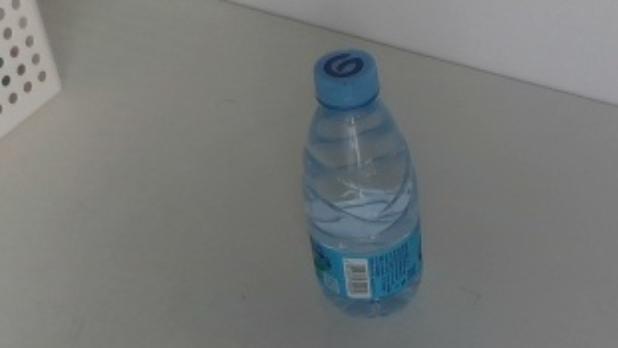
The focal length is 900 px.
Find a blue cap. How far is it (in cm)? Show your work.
Location: (344, 72)
Endpoints: (314, 79), (376, 79)
Size in pixels = 376 − 314 = 62 px
Actual size ≈ 3.0 cm
Depth = focal length × actual size ÷ size in pixels = 900 × 3.0 ÷ 62 = 43.5 cm
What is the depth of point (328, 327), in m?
0.546
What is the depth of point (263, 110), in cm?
69.5
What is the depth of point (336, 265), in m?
0.505
